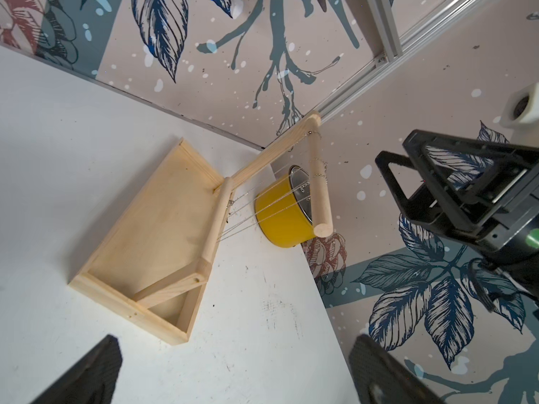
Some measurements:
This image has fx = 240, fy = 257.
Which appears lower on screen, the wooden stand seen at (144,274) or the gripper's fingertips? the gripper's fingertips
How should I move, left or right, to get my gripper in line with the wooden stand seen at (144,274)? left
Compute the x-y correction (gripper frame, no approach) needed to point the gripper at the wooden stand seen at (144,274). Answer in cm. left: 12.6 and down: 14.0
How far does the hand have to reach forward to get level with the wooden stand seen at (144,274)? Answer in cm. 20.0
